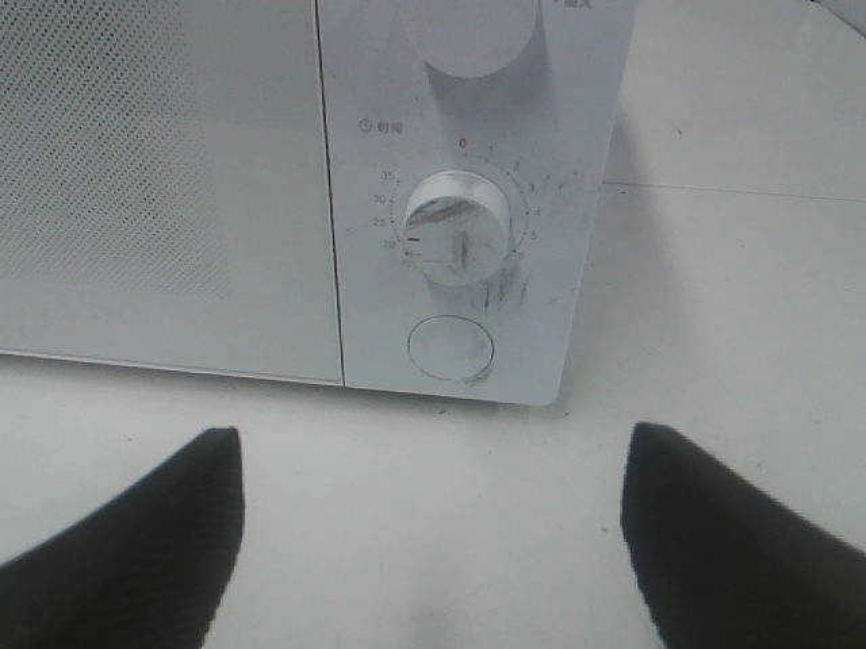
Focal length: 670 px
1. For the fingers to point straight at the microwave at column 332, row 192, how much horizontal and vertical travel is needed in centimetres? Leave out the unit. Use signs: + is right and up.
[-3.3, 2.2]
2. Can you confirm the jaws are lined up with the round button at column 449, row 345 to within 2 cm? Return a boolean.
false
3. how far till the fingertips are even with the microwave at column 332, row 192
(in centimetres) Leave out the unit.
13.8
4. 30 cm forward along the gripper axis — would that still leave it short of the round button at column 449, row 345? Return a boolean.
false
